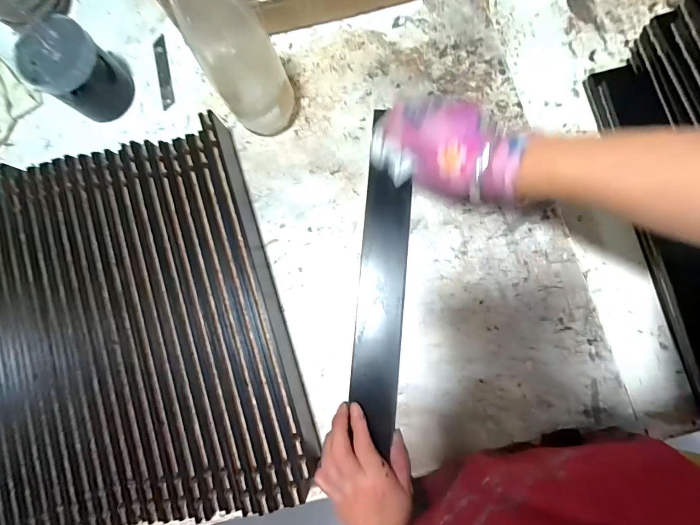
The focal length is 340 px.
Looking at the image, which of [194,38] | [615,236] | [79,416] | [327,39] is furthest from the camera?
[327,39]

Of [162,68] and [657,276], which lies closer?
[657,276]

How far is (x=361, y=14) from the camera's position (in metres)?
0.434

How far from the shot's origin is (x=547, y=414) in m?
0.351

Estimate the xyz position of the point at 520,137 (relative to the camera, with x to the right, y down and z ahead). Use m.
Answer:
(0.144, -0.105, 0.282)

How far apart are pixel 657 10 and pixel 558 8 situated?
0.119 m

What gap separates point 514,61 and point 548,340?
346 mm

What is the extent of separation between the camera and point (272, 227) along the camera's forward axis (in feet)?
1.335

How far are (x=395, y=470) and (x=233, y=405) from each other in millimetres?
177

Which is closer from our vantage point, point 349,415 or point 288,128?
point 349,415

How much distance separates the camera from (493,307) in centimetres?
37.3

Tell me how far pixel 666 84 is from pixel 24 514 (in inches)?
32.46

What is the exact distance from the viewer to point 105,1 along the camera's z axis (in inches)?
18.27

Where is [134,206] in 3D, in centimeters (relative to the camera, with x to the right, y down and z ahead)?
(-23.5, -6.1, 37.0)

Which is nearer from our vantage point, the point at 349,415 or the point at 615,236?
the point at 349,415

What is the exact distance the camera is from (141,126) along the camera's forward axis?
43.8cm

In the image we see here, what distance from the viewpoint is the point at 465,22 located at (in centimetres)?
41.9

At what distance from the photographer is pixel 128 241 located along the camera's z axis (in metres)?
0.364

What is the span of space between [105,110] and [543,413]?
616 millimetres

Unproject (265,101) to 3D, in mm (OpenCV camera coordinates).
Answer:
(-90, -172, 361)

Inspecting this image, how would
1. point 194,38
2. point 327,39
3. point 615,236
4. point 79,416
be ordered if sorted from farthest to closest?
point 327,39 → point 615,236 → point 79,416 → point 194,38

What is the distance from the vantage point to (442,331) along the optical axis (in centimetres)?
37.5

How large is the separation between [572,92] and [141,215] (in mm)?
529
